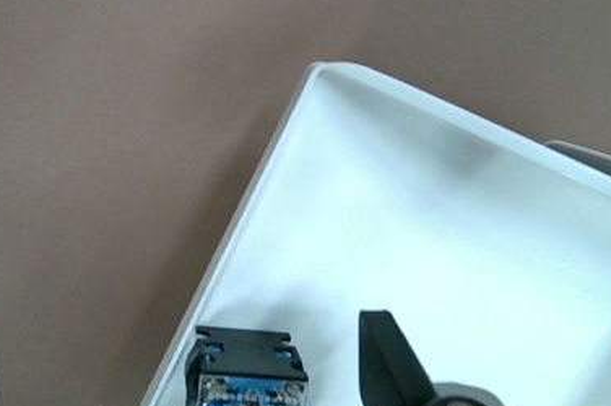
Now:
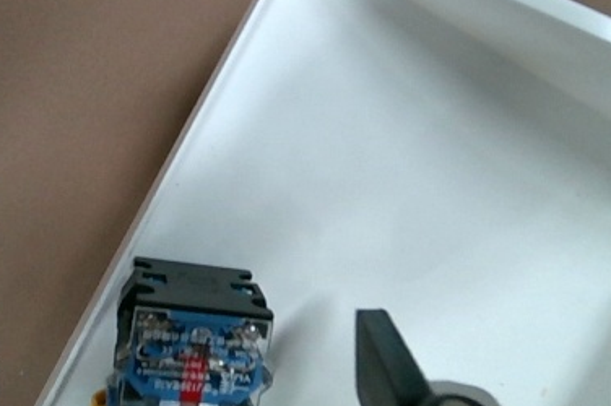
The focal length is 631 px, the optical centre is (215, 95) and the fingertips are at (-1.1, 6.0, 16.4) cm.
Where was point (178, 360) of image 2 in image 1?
out of view
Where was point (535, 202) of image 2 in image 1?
[525, 269]
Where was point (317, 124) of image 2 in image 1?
[339, 216]
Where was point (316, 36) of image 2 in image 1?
[334, 151]
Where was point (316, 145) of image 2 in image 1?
[339, 233]
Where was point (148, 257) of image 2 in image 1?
[208, 325]
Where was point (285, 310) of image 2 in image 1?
[318, 366]
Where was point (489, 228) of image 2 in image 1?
[487, 292]
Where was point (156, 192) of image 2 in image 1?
[213, 275]
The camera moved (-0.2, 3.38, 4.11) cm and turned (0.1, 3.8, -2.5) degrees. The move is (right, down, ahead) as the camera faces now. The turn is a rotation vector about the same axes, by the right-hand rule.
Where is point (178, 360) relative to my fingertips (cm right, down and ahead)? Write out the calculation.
Same point in image 1: out of view, so can't triangulate
Estimated depth ≈ 14.2 cm
Right of the camera = (x - centre x) × depth / focal length = (178 - 215) × 14.2 / 631 = -0.8 cm
Down from the camera = (y - centre y) × depth / focal length = (360 - 95) × 14.2 / 631 = 6.0 cm
From the fingertips = (right, down, depth) - fingertips = (-0.8, 6.0, 14.2) - (-1.1, 6.0, 16.4) = (0.3, 0.0, -2.2) cm
Between the fingers? yes
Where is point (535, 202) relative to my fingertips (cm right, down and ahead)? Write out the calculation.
Same point in image 1: (525, 269)
Lens distortion: small
Without the rotation = (525, 269) rotated by (-0.1, -3.8, 2.5) degrees = (467, 277)
Shift in y = 277 - 202 = 75 px
Pixels from centre = 277 - 95 = 182 px
Depth = (focal length × move down - pixels from centre × move ahead) / shift = (631 × 3.38 - 182 × 4.11) / 75 = (2132.78 - 748.02) / 75 = 1384.76 / 75 = 18.5 cm
Right of the camera = (x - centre x) × depth / focal length = (535 - 215) × 18.5 / 631 = 9.4 cm
Down from the camera = (y - centre y) × depth / focal length = (202 - 95) × 18.5 / 631 = 3.1 cm
From the fingertips = (right, down, depth) - fingertips = (9.4, 3.1, 18.5) - (-1.1, 6.0, 16.4) = (10.5, -2.9, 2.1) cm
Between the fingers? no
